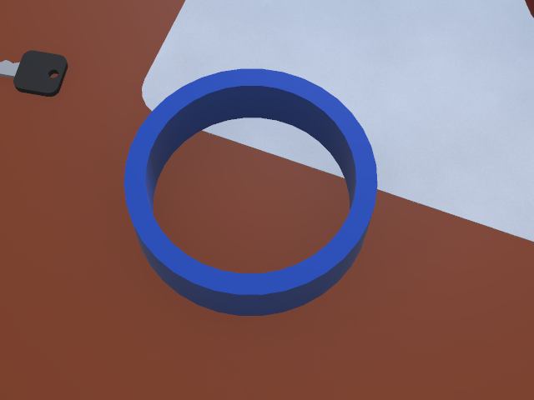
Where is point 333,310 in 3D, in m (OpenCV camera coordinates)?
(0.024, 0.040, 0.311)

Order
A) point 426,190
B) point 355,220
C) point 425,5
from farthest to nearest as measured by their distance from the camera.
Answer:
point 425,5
point 426,190
point 355,220

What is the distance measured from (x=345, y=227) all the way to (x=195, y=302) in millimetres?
61

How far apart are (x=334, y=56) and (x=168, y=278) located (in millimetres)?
121

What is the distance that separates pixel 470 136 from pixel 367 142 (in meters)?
0.05

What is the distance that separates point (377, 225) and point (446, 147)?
0.148 feet

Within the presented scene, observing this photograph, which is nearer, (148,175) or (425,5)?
(148,175)

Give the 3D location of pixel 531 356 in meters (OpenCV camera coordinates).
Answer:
(0.094, 0.056, 0.304)

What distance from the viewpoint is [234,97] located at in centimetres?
33.0

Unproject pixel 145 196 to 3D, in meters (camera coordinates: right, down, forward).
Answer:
(-0.043, -0.001, 0.303)

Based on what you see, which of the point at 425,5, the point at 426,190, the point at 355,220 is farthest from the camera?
the point at 425,5

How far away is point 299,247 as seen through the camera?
1.054 feet

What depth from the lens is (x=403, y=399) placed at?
297 mm

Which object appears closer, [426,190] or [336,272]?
[336,272]

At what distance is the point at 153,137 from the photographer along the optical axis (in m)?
0.31

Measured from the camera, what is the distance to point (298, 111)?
331 mm

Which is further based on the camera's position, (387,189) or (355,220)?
(387,189)

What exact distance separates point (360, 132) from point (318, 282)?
0.195 feet

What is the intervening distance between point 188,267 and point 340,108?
8.4cm

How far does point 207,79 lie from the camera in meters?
0.32

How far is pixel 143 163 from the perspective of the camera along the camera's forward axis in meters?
0.31

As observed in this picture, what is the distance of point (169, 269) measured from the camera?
0.958 feet

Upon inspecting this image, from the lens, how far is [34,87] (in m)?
0.35
